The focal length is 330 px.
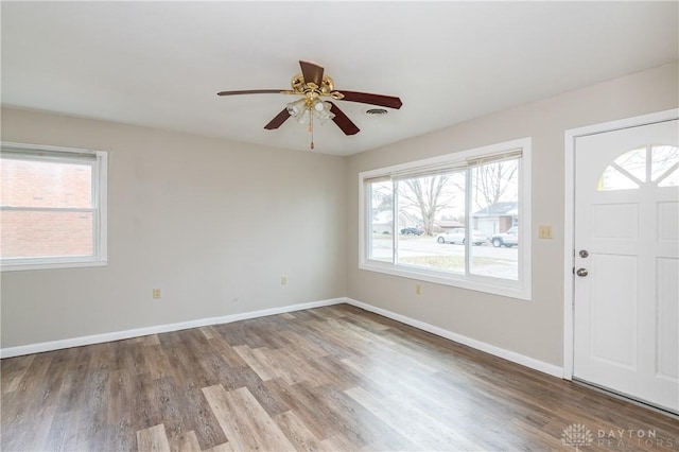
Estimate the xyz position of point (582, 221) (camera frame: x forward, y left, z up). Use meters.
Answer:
(2.75, -2.01, 0.04)

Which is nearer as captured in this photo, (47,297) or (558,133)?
(558,133)

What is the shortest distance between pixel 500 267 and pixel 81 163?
4608 millimetres

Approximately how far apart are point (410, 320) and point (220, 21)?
12.3 feet

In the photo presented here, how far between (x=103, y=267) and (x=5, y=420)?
1.75 metres

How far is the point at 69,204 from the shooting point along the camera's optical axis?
3590 millimetres

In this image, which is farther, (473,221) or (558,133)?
(473,221)

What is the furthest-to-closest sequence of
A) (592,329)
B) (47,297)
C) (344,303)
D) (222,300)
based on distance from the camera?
(344,303)
(222,300)
(47,297)
(592,329)

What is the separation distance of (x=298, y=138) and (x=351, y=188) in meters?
1.43

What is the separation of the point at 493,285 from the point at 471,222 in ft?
2.38

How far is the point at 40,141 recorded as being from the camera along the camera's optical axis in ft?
11.2

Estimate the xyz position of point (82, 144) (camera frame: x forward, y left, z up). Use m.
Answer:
(3.60, 2.78, 0.88)

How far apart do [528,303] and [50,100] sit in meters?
4.78

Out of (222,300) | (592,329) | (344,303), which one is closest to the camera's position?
(592,329)

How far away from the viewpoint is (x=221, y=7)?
5.72ft

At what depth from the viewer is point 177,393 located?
8.54ft

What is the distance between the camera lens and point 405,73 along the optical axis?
2494 millimetres

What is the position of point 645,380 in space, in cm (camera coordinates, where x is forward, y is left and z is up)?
(243, -223, -113)

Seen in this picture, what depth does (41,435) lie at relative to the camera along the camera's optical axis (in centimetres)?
209

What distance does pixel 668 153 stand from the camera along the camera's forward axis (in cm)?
234

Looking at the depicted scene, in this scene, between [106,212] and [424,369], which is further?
[106,212]

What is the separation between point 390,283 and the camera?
183 inches

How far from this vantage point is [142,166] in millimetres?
3914
